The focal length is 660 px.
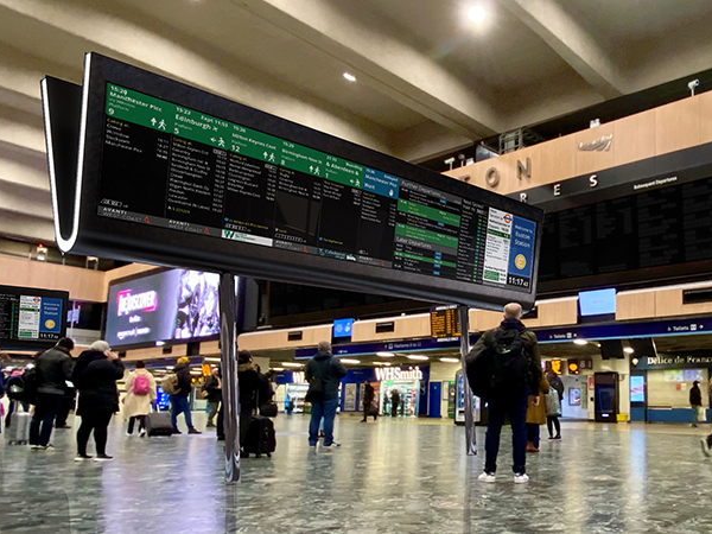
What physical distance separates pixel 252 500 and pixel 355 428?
1281cm

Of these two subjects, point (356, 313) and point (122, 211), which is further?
point (356, 313)

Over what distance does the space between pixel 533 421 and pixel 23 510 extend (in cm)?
702

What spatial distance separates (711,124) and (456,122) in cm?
695

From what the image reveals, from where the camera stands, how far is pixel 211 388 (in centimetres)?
1419

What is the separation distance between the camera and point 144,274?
3357 centimetres

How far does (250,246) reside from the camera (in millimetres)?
3992

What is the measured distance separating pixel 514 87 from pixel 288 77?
20.8ft

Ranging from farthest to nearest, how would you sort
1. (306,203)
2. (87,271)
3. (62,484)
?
1. (87,271)
2. (62,484)
3. (306,203)

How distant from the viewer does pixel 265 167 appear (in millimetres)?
4169

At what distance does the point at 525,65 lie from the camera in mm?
17374

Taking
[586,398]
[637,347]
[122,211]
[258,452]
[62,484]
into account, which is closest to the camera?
[122,211]

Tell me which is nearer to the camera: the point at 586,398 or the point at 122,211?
the point at 122,211

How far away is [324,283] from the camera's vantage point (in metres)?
4.53

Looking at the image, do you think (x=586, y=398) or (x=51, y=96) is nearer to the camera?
(x=51, y=96)

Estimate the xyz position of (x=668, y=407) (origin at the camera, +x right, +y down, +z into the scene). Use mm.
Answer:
(12217, 5497, 25875)

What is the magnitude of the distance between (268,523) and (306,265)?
62.3 inches

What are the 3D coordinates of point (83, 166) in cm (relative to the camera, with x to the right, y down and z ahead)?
(-140, -52, 335)

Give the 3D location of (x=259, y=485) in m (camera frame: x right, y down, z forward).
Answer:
(-0.78, 1.77, 5.29)

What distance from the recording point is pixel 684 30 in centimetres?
1553

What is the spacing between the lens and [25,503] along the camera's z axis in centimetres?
427

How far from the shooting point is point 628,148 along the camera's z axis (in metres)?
15.4

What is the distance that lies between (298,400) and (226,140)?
111 ft
